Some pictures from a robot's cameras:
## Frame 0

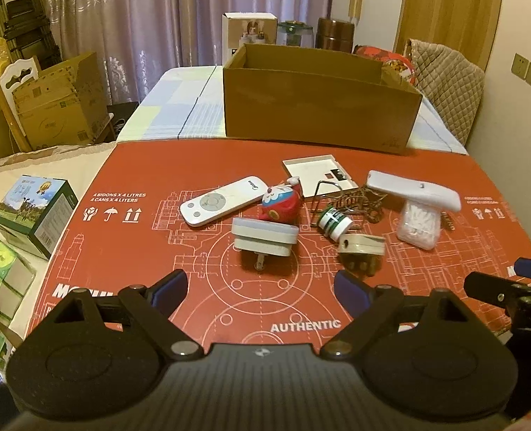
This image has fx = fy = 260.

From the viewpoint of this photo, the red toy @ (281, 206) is 0.288 m away.
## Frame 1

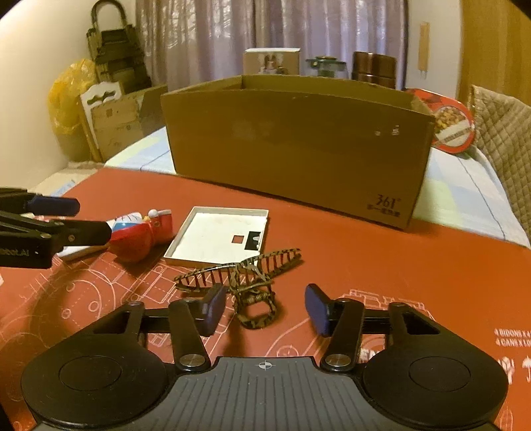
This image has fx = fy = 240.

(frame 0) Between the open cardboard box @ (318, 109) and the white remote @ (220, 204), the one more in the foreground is the white remote.
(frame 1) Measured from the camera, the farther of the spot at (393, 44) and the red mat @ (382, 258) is the spot at (393, 44).
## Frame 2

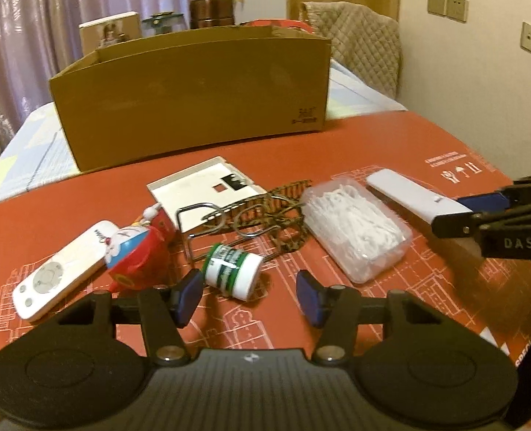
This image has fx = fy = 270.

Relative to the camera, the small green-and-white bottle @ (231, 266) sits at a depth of 0.164 m.
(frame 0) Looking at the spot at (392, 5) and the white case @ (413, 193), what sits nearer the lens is the white case @ (413, 193).
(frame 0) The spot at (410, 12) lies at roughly 0.569 m from the camera.
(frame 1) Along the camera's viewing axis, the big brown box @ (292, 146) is 0.248 m out.
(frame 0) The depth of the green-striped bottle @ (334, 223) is 0.289 m.
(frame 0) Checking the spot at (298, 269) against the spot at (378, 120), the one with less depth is the spot at (298, 269).
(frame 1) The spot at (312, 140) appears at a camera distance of 0.233 m.
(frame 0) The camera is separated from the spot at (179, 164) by 0.394 m.
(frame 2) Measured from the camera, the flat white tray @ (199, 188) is 0.267 m away.
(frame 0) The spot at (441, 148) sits 0.481 m from the camera.
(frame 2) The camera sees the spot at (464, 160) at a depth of 0.326 m.
